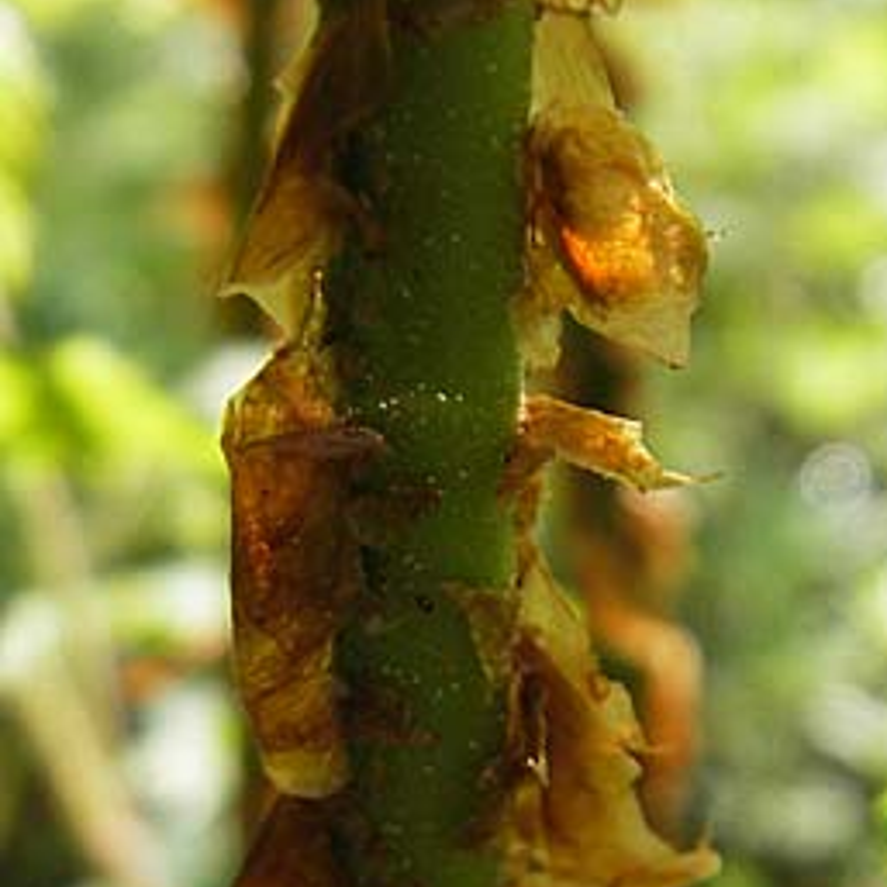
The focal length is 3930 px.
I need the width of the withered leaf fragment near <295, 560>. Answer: 3 mm
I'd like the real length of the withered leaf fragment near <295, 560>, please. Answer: 12 mm
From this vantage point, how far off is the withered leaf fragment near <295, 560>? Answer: 105 mm
